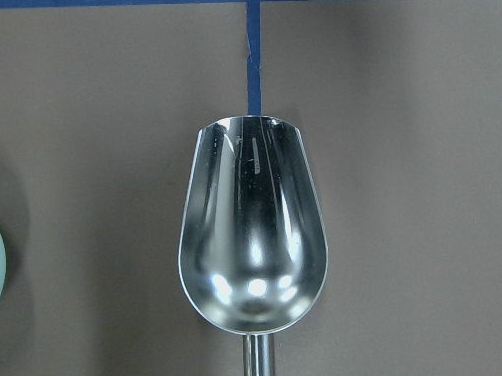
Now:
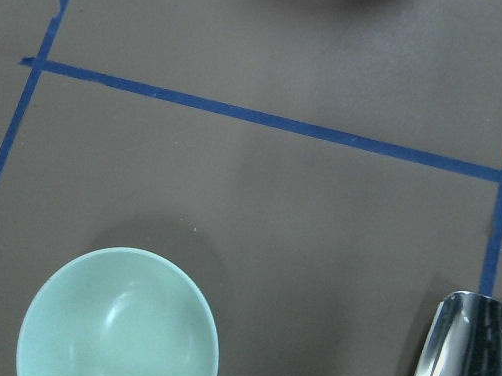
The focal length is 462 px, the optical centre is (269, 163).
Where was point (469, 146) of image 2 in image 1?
out of view
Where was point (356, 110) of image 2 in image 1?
out of view
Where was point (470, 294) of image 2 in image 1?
[233, 119]
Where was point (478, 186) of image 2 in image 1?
[227, 11]
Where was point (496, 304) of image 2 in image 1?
[258, 120]
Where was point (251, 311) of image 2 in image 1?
[41, 198]
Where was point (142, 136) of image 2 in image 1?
out of view
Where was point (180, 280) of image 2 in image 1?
out of view
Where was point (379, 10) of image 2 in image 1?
out of view
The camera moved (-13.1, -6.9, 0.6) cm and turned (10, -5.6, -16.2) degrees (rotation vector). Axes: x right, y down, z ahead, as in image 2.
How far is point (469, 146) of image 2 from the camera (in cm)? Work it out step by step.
Match in image 1: out of view, so can't triangulate
Depth by eye ~ 35.5 cm
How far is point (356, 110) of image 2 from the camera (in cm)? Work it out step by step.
Match in image 1: out of view, so can't triangulate
Depth by eye ~ 37.0 cm
